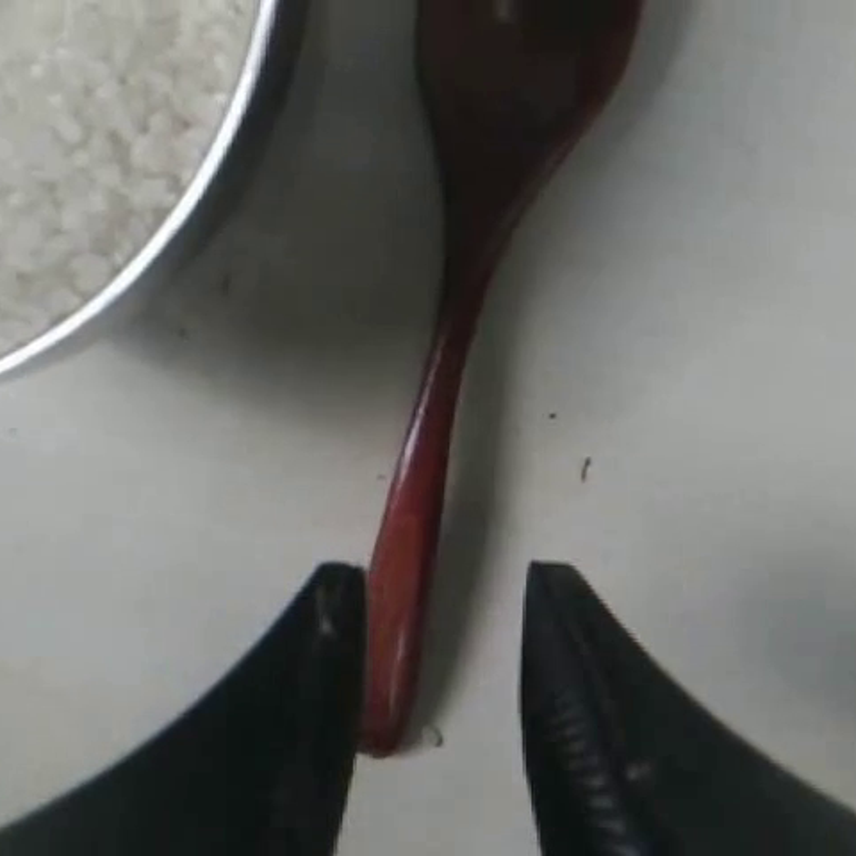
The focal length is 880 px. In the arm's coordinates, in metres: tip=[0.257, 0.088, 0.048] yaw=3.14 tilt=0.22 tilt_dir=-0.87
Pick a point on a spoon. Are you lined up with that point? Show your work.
Spoon: pixel (516, 72)
Going straight down, the gripper lands at: (489, 490)
Error right in the picture ≈ 0.004 m
Error up in the picture ≈ 0.080 m
Picture right, in the arm's axes = (cos(yaw), sin(yaw)) = (cos(3.14), sin(3.14)) = (-1.000, 0.002)
Picture up, in the arm's axes = (-sin(yaw), cos(yaw)) = (-0.002, -1.000)
Move = error right * picture right + error up * picture up = 0.004 * (-1.000, 0.002) + 0.080 * (-0.002, -1.000) = (-0.004, -0.080) m
New position = tip + move = (0.257, 0.088) + (-0.004, -0.080) = (0.253, 0.008) m
Length of the move = sqrt((-0.004)^2 + (-0.080)^2) = 0.080 m
Lined up (within 0.02 m)? 0.080 >= 0.02, so no
